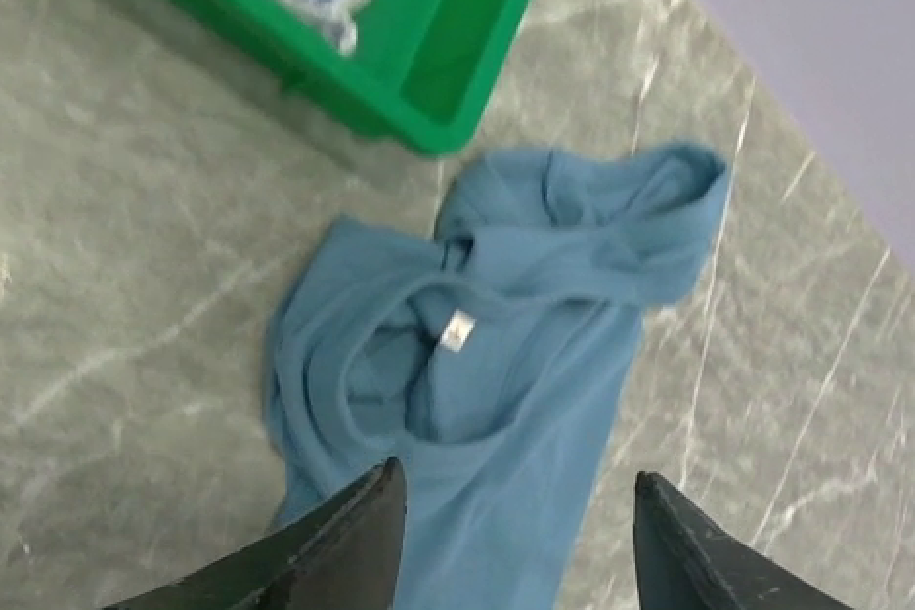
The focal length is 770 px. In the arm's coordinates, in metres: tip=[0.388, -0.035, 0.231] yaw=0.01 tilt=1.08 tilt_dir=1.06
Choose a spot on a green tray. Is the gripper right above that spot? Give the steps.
Green tray: pixel (440, 22)
Spot straight below the gripper: (177, 428)
Gap right in the picture ≈ 0.110 m
Gap up in the picture ≈ 0.191 m
Picture right, in the arm's axes = (cos(yaw), sin(yaw)) = (cos(0.01), sin(0.01)) = (1.000, 0.010)
Picture up, in the arm's axes = (-sin(yaw), cos(yaw)) = (-0.010, 1.000)
Move = gap right × picture right + gap up × picture up = 0.110 × (1.000, 0.010) + 0.191 × (-0.010, 1.000) = (0.108, 0.192) m
Target = tip + move = (0.388, -0.035) + (0.108, 0.192) = (0.496, 0.157) m
Distance to move = √(0.108² + 0.192²) = 0.220 m
Lined up (within 0.02 m)? 0.220 ≥ 0.02, so no
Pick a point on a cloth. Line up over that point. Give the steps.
Cloth: pixel (466, 354)
Spot straight below the gripper: (177, 428)
Gap right in the picture ≈ 0.119 m
Gap up in the picture ≈ 0.034 m
Picture right, in the arm's axes = (cos(yaw), sin(yaw)) = (cos(0.01), sin(0.01)) = (1.000, 0.010)
Picture up, in the arm's axes = (-sin(yaw), cos(yaw)) = (-0.010, 1.000)
Move = gap right × picture right + gap up × picture up = 0.119 × (1.000, 0.010) + 0.034 × (-0.010, 1.000) = (0.119, 0.035) m
Target = tip + move = (0.388, -0.035) + (0.119, 0.035) = (0.507, 0.000) m
Distance to move = √(0.119² + 0.035²) = 0.124 m
Lined up before moving (within 0.02 m)? 0.124 ≥ 0.02, so no
